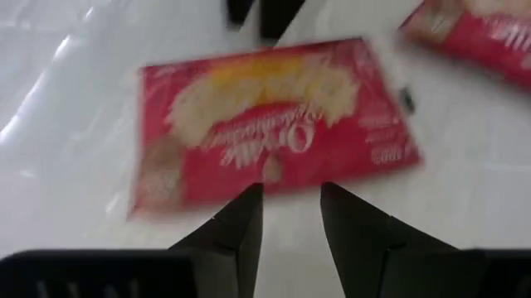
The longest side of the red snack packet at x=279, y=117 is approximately 16 cm.
